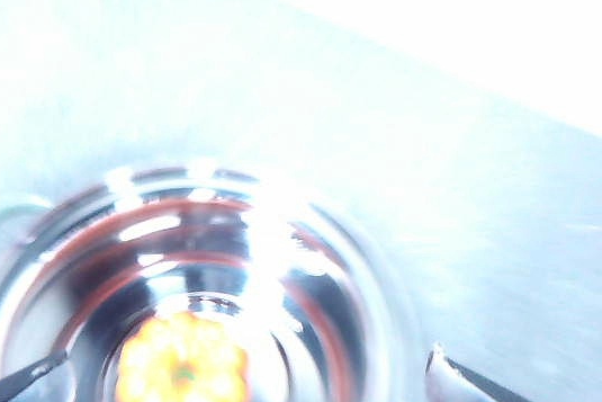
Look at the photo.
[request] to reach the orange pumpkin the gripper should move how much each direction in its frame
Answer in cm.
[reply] 3.8 cm to the left, 9.0 cm down and 11.8 cm forward
